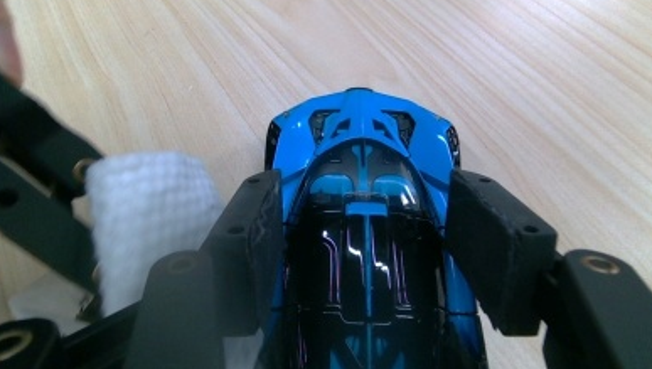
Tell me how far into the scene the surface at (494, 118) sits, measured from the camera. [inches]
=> 6.2 in
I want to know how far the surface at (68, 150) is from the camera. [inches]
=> 3.1 in
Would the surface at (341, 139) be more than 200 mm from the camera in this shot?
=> nope
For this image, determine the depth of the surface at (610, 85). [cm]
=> 16.5 cm
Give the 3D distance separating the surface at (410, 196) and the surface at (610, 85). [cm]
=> 13.8 cm
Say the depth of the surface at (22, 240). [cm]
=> 7.4 cm
